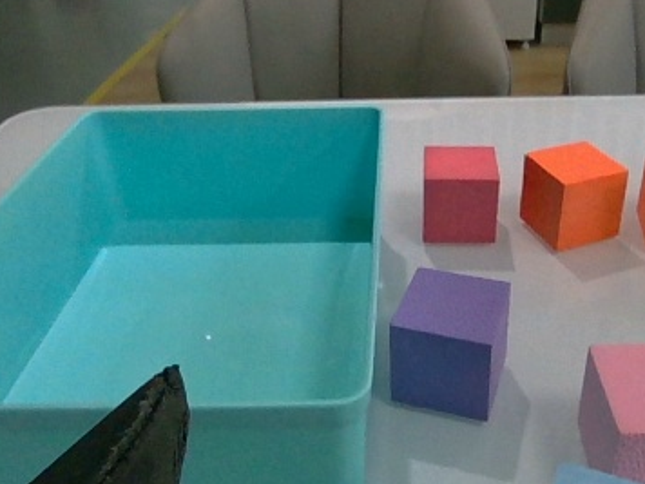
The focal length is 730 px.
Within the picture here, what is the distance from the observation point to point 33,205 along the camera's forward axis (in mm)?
500

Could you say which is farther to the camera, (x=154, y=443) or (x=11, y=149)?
(x=11, y=149)

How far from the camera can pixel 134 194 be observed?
2.034ft

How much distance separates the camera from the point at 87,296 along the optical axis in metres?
0.553

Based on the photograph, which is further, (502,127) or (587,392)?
(502,127)

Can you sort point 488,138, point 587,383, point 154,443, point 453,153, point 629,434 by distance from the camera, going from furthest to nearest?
1. point 488,138
2. point 453,153
3. point 587,383
4. point 629,434
5. point 154,443

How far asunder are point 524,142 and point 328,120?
0.876 ft

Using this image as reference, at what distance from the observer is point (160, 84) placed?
0.988 meters

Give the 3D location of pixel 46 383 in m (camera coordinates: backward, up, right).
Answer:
(-0.477, -0.088, -0.172)

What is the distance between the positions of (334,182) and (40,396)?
10.41 inches

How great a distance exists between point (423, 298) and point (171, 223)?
0.923 ft

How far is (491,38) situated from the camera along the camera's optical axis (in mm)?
912

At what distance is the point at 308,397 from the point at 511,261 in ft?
0.673

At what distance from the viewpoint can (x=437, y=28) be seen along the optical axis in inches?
37.41

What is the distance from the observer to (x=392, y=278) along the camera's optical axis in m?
0.549

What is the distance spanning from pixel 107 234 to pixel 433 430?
0.325m

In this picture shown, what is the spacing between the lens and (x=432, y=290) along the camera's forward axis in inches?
16.72

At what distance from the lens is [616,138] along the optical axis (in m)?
0.733

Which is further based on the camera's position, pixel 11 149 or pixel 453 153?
pixel 11 149

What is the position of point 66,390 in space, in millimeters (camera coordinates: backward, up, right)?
(-469, -91, -157)

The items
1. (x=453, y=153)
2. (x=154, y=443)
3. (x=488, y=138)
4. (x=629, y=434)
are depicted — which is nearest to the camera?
(x=154, y=443)

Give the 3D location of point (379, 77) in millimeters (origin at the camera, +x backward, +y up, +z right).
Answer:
(-1016, 235, 82)

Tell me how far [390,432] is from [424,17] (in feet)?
2.276
